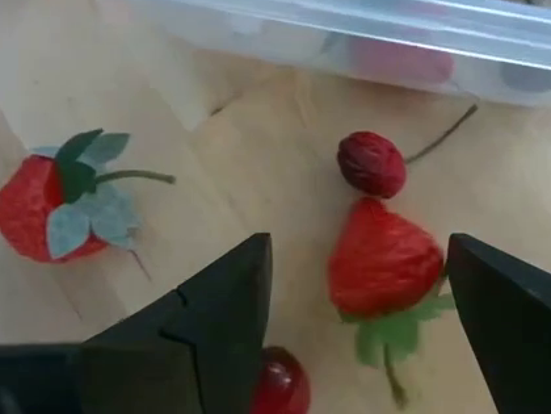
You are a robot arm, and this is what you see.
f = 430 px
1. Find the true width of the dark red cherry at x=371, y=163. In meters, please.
About 0.023 m, judging by the image.
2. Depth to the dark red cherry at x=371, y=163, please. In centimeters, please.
Roughly 12.3 cm from the viewpoint.
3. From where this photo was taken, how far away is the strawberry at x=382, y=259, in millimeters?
I'd estimate 112 mm.
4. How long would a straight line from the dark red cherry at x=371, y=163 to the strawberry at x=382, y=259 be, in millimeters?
approx 28 mm
